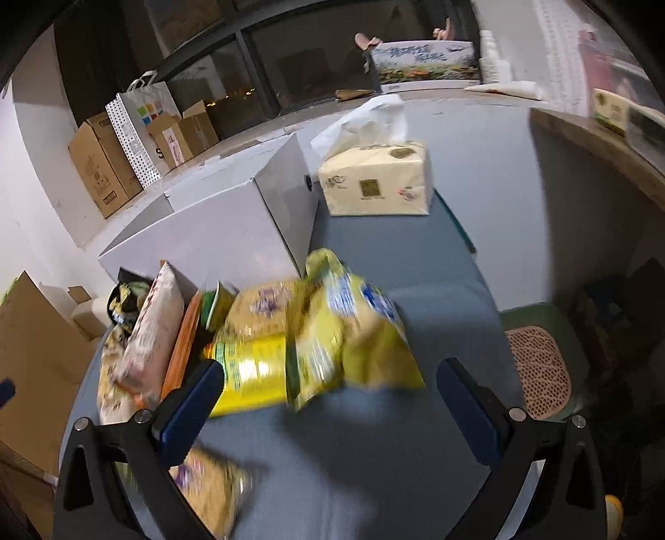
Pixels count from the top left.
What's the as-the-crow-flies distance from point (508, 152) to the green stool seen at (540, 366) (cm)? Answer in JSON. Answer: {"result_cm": 64.6}
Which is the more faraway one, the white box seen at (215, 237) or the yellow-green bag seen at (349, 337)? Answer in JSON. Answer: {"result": "white box"}
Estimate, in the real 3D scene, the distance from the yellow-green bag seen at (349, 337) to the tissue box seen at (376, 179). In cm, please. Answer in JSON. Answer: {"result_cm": 21.4}
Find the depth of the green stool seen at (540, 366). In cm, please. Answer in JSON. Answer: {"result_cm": 57.3}
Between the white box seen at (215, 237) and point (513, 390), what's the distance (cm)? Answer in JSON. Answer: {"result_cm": 28.1}
